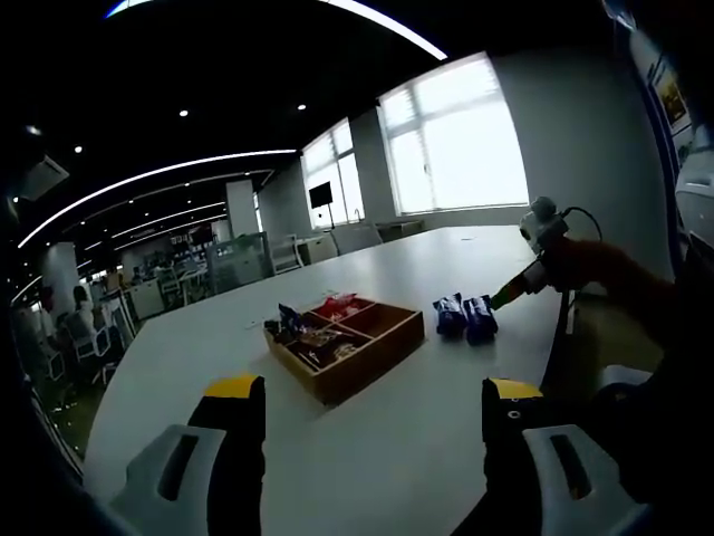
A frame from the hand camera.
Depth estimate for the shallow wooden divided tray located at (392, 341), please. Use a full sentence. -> The estimated depth of the shallow wooden divided tray located at (392, 341) from the camera is 0.323 m.
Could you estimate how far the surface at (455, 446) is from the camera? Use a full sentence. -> The scene depth at the surface at (455, 446) is 0.163 m.
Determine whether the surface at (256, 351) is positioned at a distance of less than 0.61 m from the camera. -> yes
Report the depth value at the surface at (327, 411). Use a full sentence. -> The surface at (327, 411) has a depth from the camera of 0.240 m.
